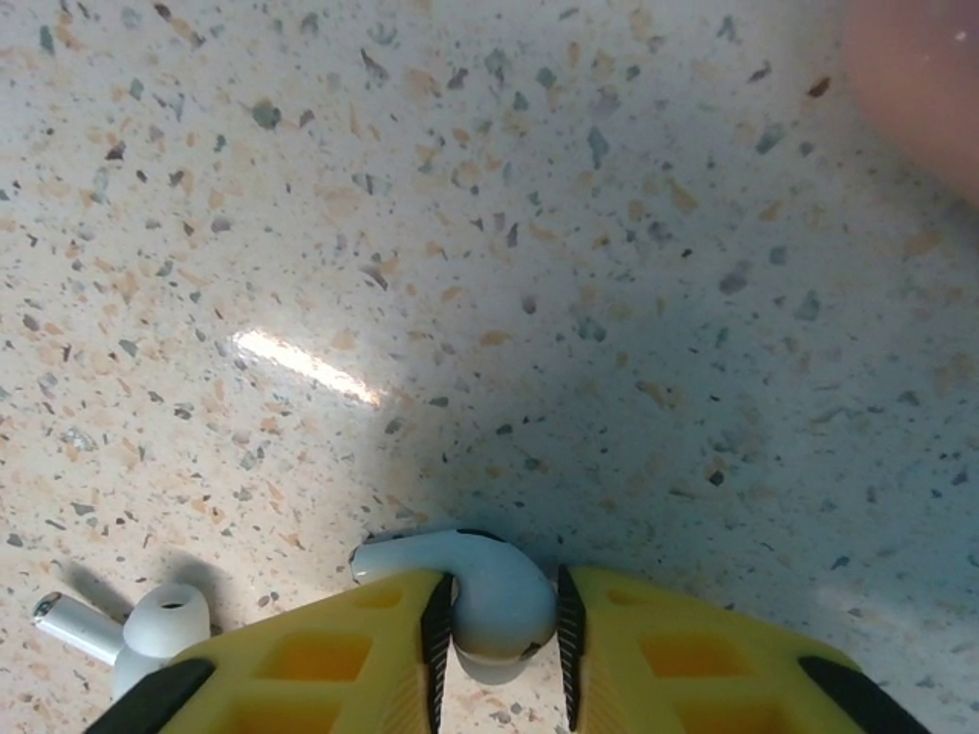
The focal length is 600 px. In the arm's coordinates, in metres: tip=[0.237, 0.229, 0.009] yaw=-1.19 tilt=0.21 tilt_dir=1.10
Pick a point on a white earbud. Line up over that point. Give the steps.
White earbud: at (487, 589)
Spot straight below the gripper: (500, 595)
Offset right in the image ≈ -0.001 m
Offset up in the image ≈ 0.007 m
Image right, in the arm's axes = (cos(yaw), sin(yaw)) = (cos(-1.19), sin(-1.19)) = (0.372, -0.928)
Image up, in the arm's axes = (-sin(yaw), cos(yaw)) = (0.928, 0.372)
Move = offset right × image right + offset up × image up = -0.001 × (0.372, -0.928) + 0.007 × (0.928, 0.372) = (0.006, 0.004) m
Target = tip + move = (0.237, 0.229) + (0.006, 0.004) = (0.243, 0.233) m
Length of the move = √(0.006² + 0.004²) = 0.007 m
Lined up before moving (within 0.02 m)? 0.007 < 0.02, so yes
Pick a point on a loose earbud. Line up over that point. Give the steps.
Loose earbud: at (130, 627)
Spot straight below the gripper: (500, 595)
Offset right in the image ≈ -0.060 m
Offset up in the image ≈ -0.007 m
Image right, in the arm's axes = (cos(yaw), sin(yaw)) = (cos(-1.19), sin(-1.19)) = (0.372, -0.928)
Image up, in the arm's axes = (-sin(yaw), cos(yaw)) = (0.928, 0.372)
Move = offset right × image right + offset up × image up = -0.060 × (0.372, -0.928) + (-0.007) × (0.928, 0.372) = (-0.029, 0.053) m
Target = tip + move = (0.237, 0.229) + (-0.029, 0.053) = (0.208, 0.282) m
Length of the move = √((-0.029)² + 0.053²) = 0.060 m
Lined up before moving (within 0.02 m)? 0.060 ≥ 0.02, so no
